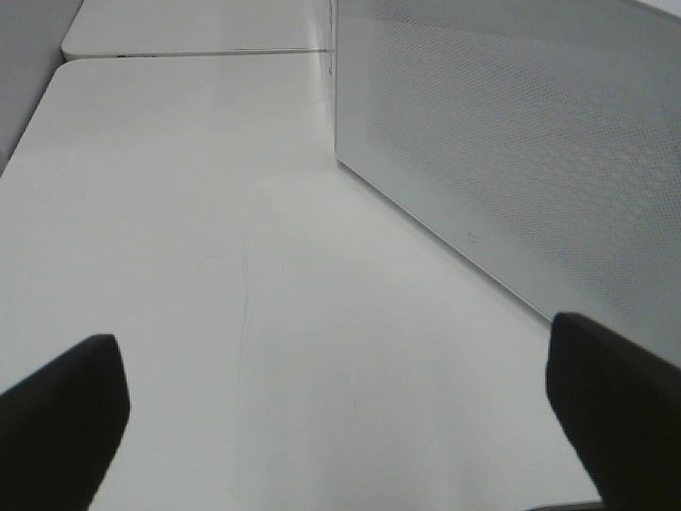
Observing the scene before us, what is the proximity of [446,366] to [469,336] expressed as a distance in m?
0.035

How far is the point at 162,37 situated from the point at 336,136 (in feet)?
1.187

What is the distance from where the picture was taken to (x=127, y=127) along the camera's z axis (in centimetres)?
60.1

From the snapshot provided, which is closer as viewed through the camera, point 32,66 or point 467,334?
point 467,334

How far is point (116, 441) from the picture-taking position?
0.117 meters

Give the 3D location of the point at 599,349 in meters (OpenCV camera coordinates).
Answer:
(0.050, 0.022, 0.101)

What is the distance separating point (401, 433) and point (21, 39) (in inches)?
23.33

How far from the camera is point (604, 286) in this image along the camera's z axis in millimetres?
361

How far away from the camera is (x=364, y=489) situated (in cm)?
34.7

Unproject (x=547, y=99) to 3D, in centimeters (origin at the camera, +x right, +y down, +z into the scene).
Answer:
(12.8, -8.1, 32.5)

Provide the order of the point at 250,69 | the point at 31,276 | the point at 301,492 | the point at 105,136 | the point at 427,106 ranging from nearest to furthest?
the point at 301,492 < the point at 427,106 < the point at 31,276 < the point at 105,136 < the point at 250,69

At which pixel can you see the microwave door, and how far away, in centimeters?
[511, 139], 36.1 centimeters

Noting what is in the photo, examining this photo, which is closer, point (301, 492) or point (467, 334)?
point (301, 492)

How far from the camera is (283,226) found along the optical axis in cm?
50.3

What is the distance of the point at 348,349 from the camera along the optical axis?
41.5cm

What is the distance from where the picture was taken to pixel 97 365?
108 mm

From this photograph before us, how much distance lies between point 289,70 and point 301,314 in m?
0.375

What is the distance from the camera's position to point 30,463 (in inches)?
3.39
